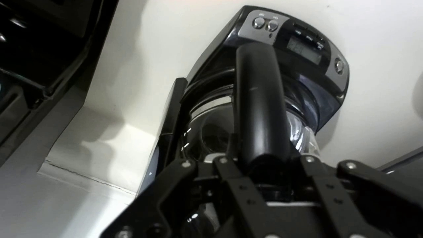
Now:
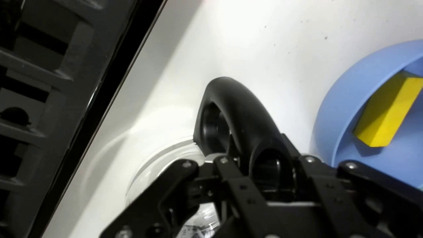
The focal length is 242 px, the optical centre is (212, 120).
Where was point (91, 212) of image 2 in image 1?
out of view
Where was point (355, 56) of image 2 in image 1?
out of view
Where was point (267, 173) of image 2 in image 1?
moved
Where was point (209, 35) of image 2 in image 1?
out of view
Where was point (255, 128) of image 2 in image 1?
moved
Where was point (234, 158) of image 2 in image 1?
on the gripper
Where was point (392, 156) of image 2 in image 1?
out of view
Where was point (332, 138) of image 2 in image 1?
out of view
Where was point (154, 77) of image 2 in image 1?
out of view
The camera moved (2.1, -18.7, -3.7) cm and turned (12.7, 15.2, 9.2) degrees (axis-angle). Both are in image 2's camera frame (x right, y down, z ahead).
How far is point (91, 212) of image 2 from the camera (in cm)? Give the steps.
Match in image 1: out of view, so can't triangulate
Depth by eye ≈ 26.6 cm
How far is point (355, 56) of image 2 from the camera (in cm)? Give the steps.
Match in image 1: out of view, so can't triangulate
Depth by eye ≈ 23.8 cm
